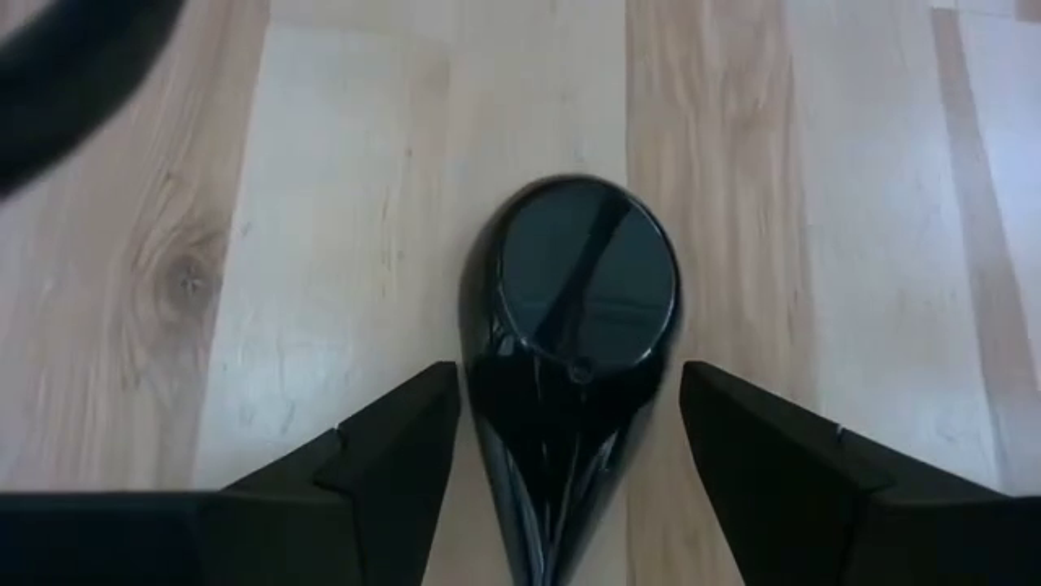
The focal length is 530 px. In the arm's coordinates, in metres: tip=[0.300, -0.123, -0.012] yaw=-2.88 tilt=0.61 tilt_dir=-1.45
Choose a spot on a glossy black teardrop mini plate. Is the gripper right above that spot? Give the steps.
Glossy black teardrop mini plate: pixel (588, 279)
Spot straight below the gripper: (572, 390)
Offset right in the picture ~ 0.003 m
Offset up in the picture ~ 0.022 m
Picture right, in the arm's axes = (cos(yaw), sin(yaw)) = (cos(-2.88), sin(-2.88)) = (-0.966, -0.259)
Picture up, in the arm's axes = (-sin(yaw), cos(yaw)) = (0.259, -0.966)
Move = offset right * picture right + offset up * picture up = 0.003 * (-0.966, -0.259) + 0.022 * (0.259, -0.966) = (0.003, -0.022) m
New position = tip + move = (0.300, -0.123) + (0.003, -0.022) = (0.303, -0.145) m
Distance to move = sqrt(0.003**2 + (-0.022)**2) = 0.022 m
Lined up (within 0.02 m)? 0.022 >= 0.02, so no
